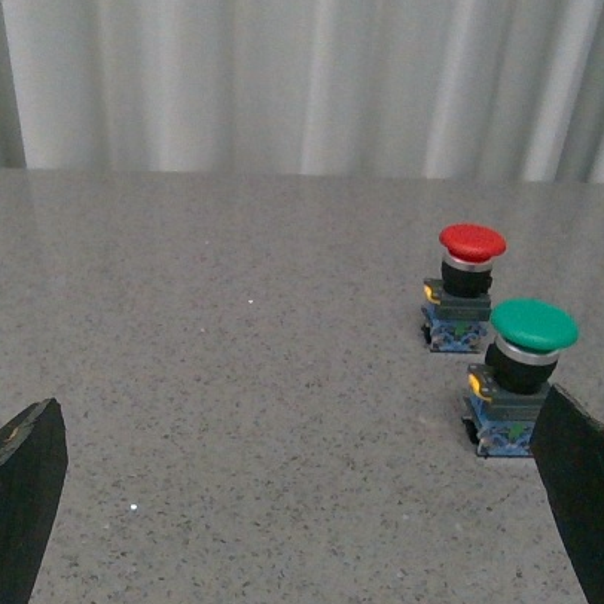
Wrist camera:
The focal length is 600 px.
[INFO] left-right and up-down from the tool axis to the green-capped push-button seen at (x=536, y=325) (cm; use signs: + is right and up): (+13, -8)
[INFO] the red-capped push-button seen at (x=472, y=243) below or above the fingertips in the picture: above
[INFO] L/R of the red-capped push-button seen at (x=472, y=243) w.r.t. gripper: right
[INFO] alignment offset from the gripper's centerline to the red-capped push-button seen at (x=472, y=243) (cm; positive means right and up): (+13, -8)
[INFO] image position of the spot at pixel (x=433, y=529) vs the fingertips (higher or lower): lower
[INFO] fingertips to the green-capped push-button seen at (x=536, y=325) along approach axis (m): 0.15
